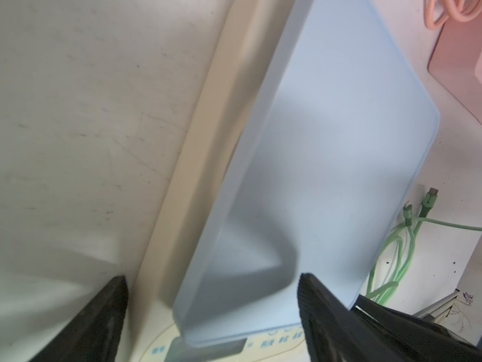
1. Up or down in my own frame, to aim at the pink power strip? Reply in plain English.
To point right at the pink power strip, the image-frame shift for the gripper is up.
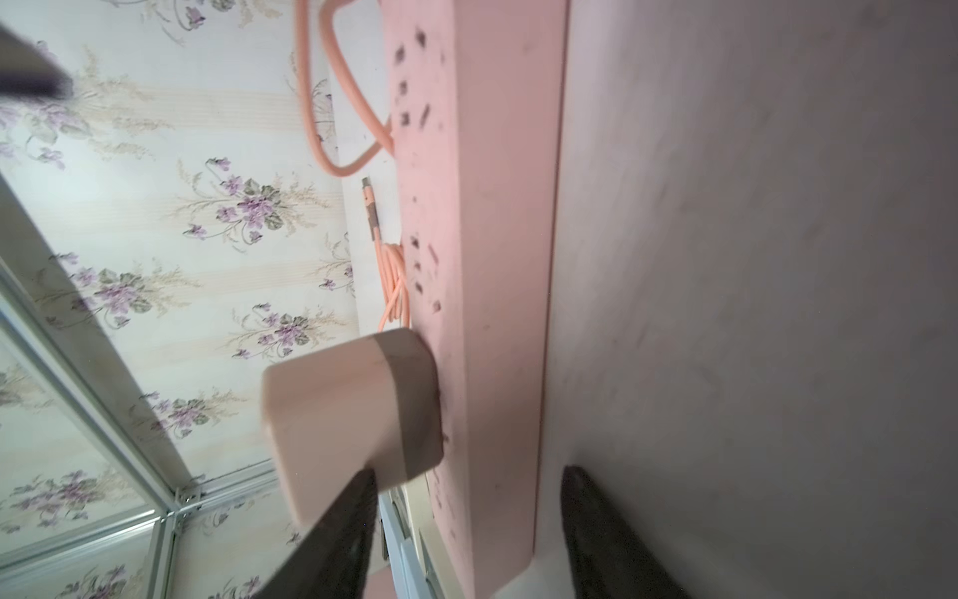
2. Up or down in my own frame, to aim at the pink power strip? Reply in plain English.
To point right at the pink power strip, the image-frame shift for the gripper is up.
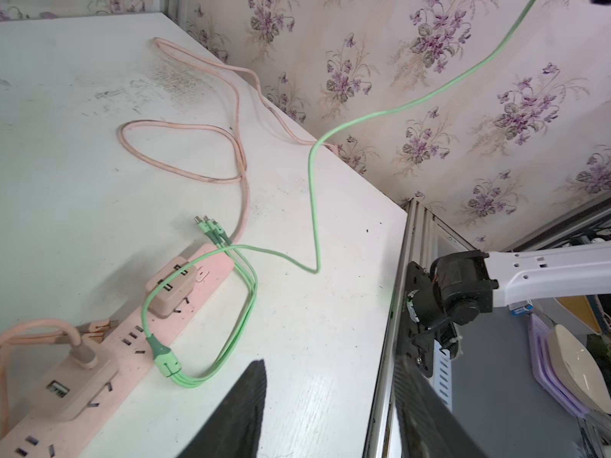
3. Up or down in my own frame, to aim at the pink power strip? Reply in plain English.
To point right at the pink power strip, the image-frame shift for the gripper is down.
